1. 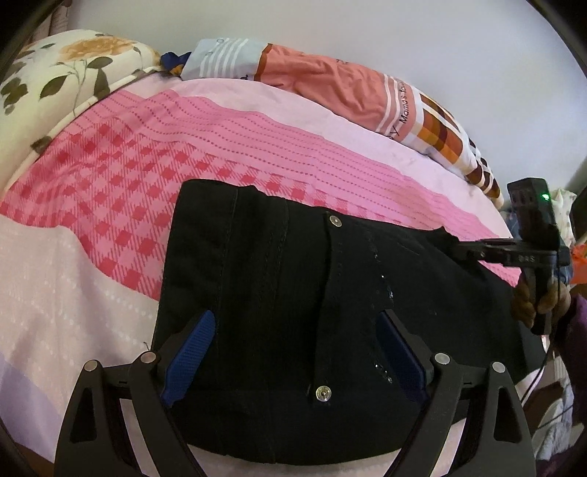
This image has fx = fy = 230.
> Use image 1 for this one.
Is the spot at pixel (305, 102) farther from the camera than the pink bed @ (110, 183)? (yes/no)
Yes
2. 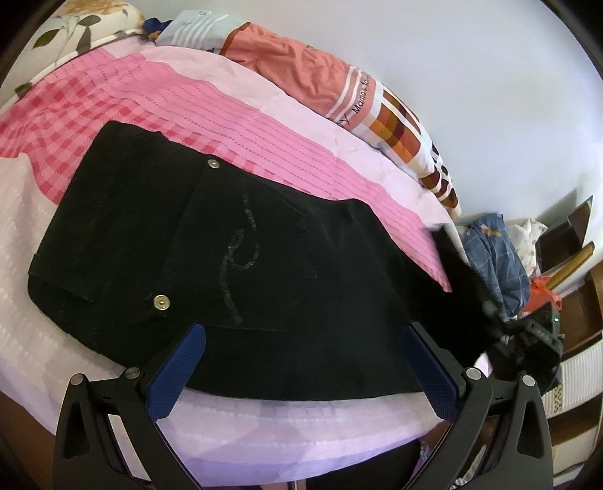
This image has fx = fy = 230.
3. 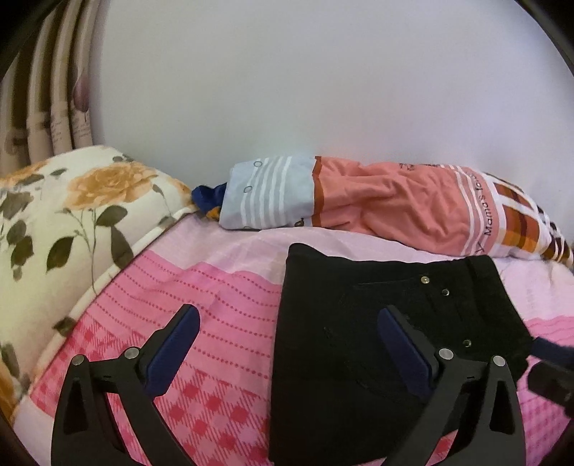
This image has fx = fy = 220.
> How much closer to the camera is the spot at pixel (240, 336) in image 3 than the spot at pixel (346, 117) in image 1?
8.3 inches
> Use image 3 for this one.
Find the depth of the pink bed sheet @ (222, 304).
About 8.4 inches
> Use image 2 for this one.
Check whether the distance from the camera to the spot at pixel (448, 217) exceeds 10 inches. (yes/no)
Yes
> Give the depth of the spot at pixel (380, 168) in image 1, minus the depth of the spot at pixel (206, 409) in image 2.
8.5 inches
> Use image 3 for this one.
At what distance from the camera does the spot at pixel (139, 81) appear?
About 14.5 inches
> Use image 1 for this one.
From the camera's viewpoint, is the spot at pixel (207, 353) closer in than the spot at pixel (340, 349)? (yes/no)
Yes
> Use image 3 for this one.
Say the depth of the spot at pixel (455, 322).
About 6.1 inches
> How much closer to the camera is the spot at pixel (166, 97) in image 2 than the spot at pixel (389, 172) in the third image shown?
5.3 inches
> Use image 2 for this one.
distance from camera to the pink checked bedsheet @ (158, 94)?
About 8.2 inches
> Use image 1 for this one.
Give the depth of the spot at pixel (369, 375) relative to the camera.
About 4.7 inches
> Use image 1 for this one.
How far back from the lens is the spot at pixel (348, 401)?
About 4.2 inches
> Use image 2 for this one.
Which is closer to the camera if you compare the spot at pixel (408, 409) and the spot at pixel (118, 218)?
The spot at pixel (118, 218)
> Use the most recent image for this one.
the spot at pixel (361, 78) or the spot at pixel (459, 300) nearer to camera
The spot at pixel (459, 300)
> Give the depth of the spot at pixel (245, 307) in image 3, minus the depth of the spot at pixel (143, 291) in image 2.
4.0 inches
